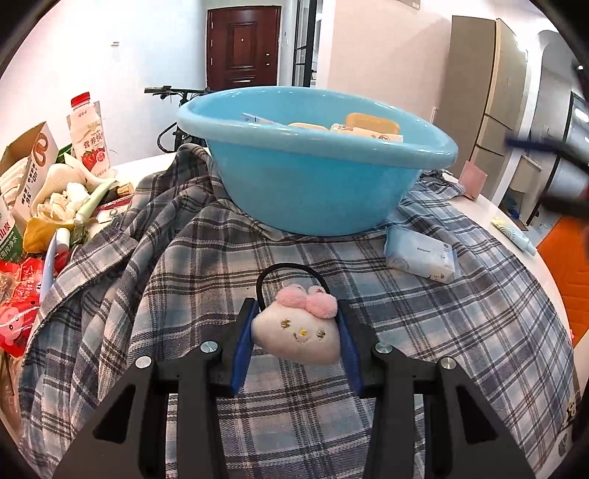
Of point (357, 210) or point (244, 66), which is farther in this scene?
point (244, 66)

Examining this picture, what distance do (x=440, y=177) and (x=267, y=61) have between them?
3.77 metres

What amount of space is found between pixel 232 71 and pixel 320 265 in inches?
155.40

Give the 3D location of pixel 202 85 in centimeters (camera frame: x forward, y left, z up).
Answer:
(258.3, 138.1, 244.2)

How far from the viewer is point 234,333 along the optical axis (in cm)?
8.6

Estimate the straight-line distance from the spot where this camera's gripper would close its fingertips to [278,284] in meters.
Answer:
0.06

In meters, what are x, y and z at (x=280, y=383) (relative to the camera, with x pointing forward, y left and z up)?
(0.126, 0.009, -0.088)

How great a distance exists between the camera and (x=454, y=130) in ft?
3.90

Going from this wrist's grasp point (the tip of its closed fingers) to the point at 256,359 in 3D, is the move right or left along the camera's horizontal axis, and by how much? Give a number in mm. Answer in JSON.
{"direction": "left", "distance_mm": 25}

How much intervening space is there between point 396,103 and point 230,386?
5.842ft

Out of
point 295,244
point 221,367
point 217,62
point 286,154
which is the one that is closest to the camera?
point 221,367

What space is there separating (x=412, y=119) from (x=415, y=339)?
27.3 cm

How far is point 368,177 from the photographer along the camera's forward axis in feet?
0.48

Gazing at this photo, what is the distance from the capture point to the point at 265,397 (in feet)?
0.39

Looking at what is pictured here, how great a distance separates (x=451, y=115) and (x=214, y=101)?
5.846ft

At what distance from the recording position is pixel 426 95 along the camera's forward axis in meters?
1.21

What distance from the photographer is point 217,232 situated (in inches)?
8.12

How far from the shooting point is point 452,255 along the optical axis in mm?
193

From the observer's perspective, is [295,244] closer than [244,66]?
Yes

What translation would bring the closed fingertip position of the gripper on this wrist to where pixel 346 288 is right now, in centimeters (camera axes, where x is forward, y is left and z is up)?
(5.4, -4.5, 0.0)

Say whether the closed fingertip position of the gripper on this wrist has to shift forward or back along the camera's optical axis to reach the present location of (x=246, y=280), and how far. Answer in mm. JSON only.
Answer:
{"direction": "forward", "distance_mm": 53}

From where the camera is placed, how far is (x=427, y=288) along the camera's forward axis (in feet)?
0.61

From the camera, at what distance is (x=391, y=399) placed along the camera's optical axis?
0.167ft

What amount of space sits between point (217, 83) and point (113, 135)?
291.9cm

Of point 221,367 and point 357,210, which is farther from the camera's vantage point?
point 357,210

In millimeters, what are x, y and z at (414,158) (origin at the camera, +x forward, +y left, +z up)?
(112, -71, 52)

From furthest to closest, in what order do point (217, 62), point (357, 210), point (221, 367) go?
point (217, 62) → point (357, 210) → point (221, 367)
